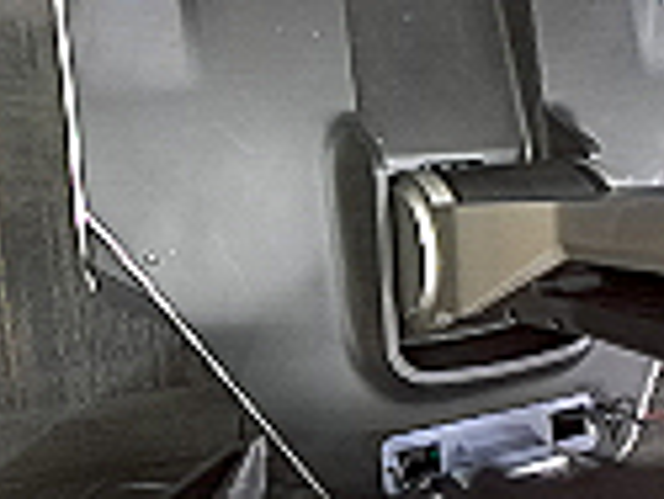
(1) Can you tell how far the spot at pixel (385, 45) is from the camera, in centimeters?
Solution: 46.1 centimeters
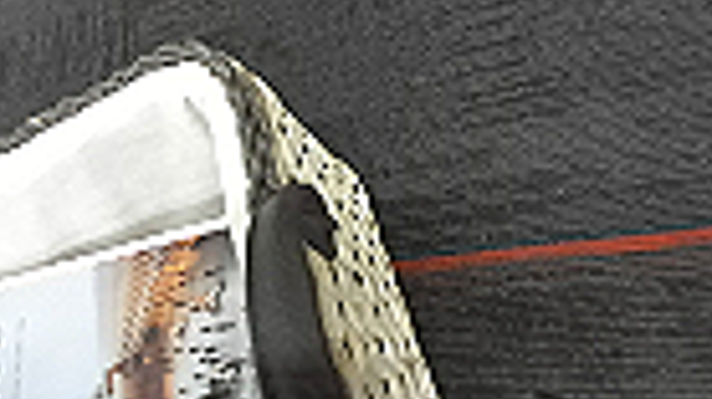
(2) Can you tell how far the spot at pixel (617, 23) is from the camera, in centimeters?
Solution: 30.1 centimeters
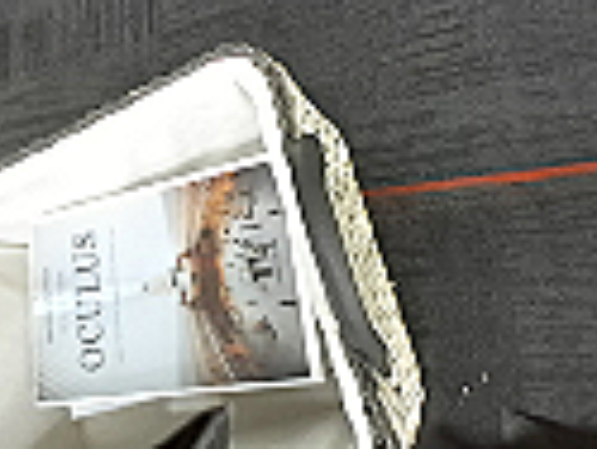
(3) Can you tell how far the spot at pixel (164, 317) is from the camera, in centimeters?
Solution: 34.0 centimeters
